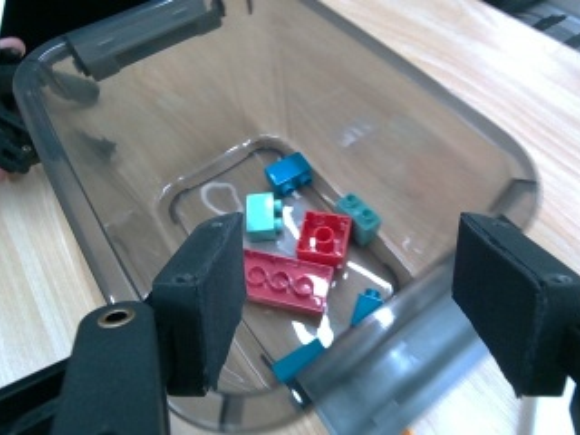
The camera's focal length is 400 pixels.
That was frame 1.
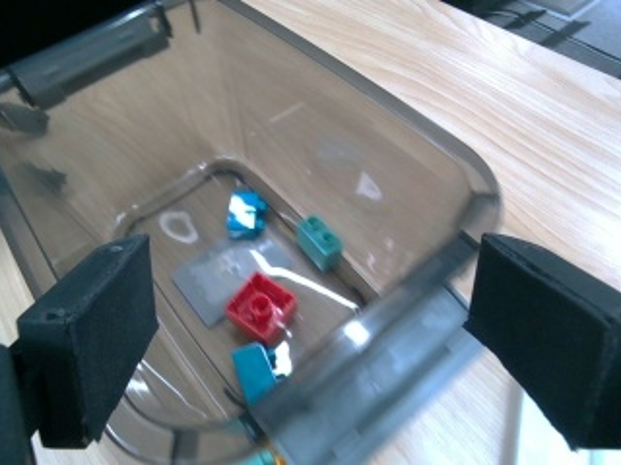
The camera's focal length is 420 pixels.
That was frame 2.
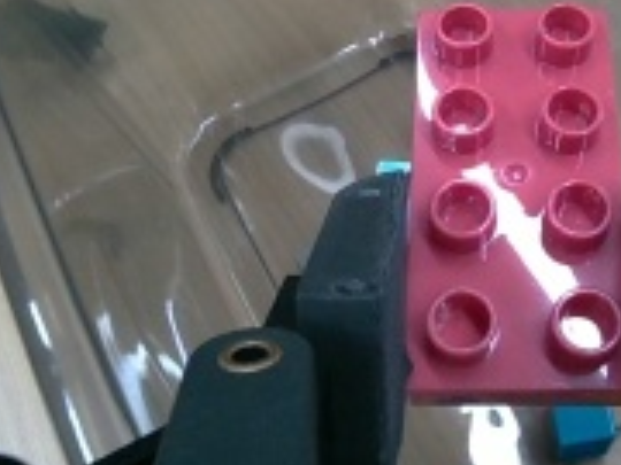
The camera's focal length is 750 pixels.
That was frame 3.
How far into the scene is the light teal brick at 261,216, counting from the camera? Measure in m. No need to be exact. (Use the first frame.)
0.28 m
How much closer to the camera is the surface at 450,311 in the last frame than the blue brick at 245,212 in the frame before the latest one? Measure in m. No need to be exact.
0.20 m
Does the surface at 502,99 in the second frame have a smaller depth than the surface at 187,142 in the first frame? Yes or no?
no
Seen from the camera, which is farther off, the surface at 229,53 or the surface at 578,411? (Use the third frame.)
the surface at 229,53
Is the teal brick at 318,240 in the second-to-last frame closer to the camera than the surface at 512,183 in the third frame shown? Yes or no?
no
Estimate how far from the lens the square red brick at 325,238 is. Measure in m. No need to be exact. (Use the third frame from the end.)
0.27 m
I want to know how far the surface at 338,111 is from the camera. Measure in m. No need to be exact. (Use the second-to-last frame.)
0.22 m
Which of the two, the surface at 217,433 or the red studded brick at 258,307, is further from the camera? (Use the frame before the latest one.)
the red studded brick at 258,307
